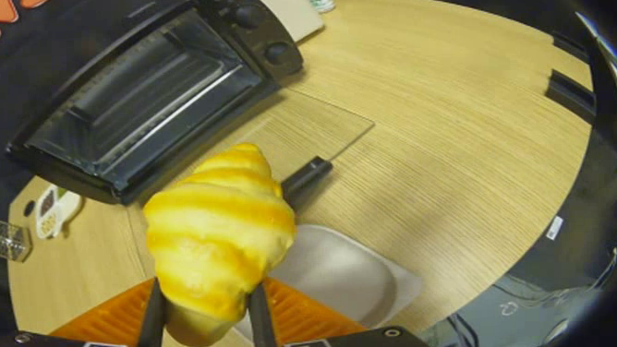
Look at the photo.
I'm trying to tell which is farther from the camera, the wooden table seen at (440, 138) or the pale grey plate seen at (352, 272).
the wooden table
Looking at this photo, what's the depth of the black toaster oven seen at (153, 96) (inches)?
16.4 in
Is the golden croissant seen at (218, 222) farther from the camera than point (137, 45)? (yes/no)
no
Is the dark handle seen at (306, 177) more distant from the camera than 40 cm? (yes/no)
no
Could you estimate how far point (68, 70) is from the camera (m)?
0.591 m
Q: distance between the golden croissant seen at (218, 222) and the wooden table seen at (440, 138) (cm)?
23.7 cm
